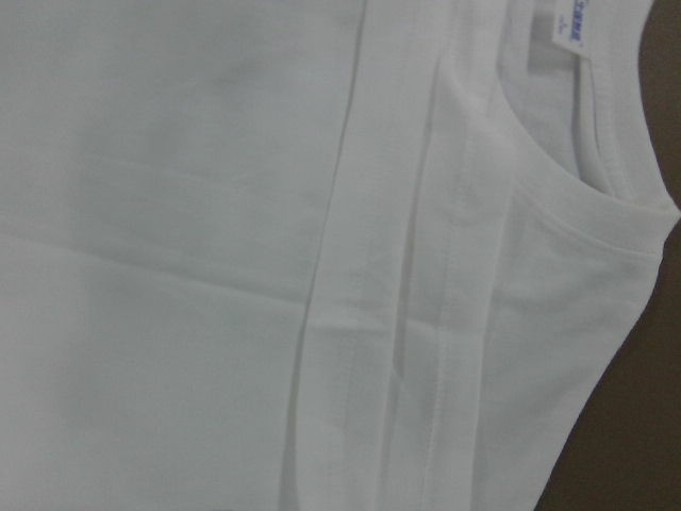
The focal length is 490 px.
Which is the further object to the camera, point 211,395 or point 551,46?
point 551,46

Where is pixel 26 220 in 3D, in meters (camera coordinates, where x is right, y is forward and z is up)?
(-0.128, 0.199, 0.013)

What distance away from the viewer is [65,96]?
0.204 m

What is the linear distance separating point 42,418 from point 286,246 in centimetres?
11.8

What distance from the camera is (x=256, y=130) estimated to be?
21.2 centimetres

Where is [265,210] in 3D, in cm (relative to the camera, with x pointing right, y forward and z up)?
(-3.3, 21.0, 1.9)

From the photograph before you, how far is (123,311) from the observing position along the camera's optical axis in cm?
20.1

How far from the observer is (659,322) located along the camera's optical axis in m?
0.227

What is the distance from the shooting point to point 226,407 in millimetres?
203

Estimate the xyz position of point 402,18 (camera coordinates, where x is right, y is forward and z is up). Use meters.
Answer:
(0.027, 0.217, 0.104)

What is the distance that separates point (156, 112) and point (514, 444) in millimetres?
210

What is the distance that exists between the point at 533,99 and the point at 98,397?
226 millimetres

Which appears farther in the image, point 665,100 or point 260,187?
point 665,100

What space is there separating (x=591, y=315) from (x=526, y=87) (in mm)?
107

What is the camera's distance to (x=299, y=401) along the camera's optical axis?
0.678 feet

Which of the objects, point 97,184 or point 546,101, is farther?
point 546,101

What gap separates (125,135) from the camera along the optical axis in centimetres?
20.6

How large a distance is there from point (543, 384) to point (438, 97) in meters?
0.136

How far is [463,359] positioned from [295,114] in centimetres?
13.0

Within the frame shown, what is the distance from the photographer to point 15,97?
20.2cm

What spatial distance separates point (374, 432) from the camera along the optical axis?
0.209 m
